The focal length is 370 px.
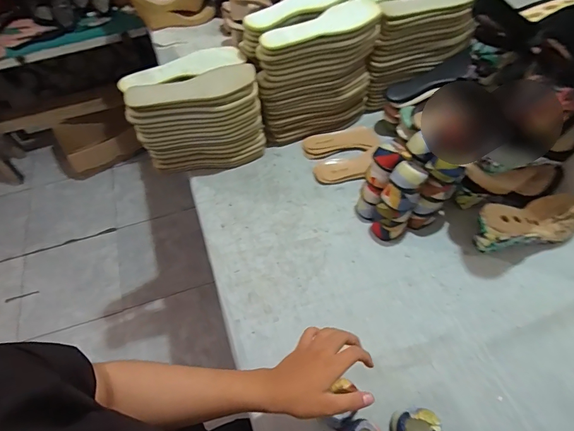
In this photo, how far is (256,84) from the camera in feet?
2.32

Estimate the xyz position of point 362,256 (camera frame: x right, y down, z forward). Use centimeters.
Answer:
(13.6, 7.4, 67.4)

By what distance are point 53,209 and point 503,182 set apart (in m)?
1.78

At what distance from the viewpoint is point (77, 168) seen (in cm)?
173.3

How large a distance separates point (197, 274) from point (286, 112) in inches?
38.35

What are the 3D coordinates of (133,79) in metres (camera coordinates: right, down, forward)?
(-0.293, -0.259, 0.705)

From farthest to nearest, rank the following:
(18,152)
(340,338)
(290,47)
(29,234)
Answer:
(18,152), (29,234), (290,47), (340,338)

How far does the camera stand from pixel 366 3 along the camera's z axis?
73.6 centimetres

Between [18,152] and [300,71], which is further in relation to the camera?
[18,152]

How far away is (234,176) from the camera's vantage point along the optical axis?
80.1 cm

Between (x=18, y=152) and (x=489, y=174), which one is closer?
(x=489, y=174)

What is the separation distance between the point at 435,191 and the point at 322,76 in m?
0.32

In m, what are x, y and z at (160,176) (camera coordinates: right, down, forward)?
(-0.613, -0.190, 1.786)

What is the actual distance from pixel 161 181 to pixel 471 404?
5.208ft

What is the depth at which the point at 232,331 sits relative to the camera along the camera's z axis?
1.944ft

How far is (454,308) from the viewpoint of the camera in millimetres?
608

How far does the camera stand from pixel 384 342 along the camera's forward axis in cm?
57.9

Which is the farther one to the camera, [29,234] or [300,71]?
[29,234]

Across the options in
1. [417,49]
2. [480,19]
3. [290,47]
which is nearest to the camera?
[480,19]

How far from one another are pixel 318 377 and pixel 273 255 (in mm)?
283

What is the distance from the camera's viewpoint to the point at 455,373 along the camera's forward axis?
1.820ft

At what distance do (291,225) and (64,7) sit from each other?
1.42 metres

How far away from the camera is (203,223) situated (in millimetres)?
719
